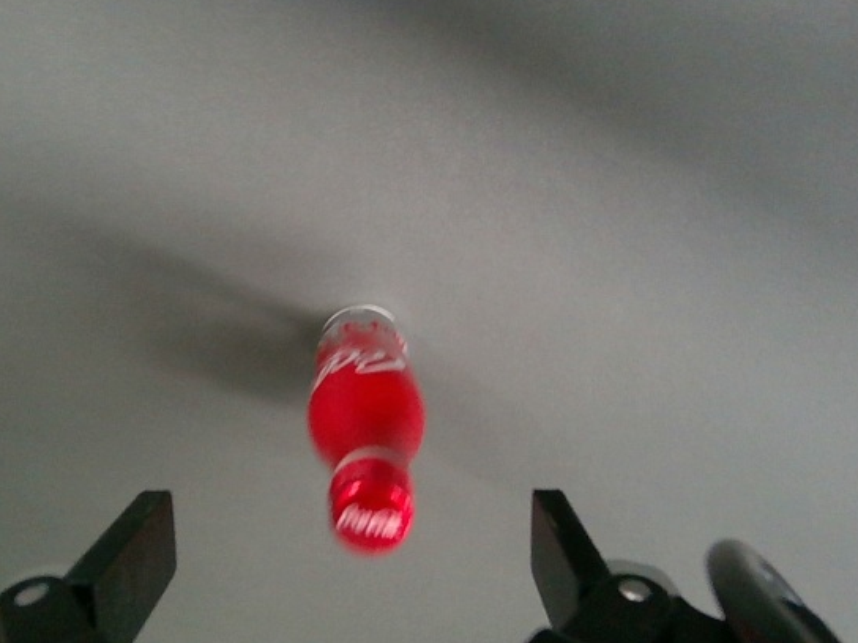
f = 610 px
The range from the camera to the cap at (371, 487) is 18.5 cm.
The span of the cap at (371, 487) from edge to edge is 2.5 cm.
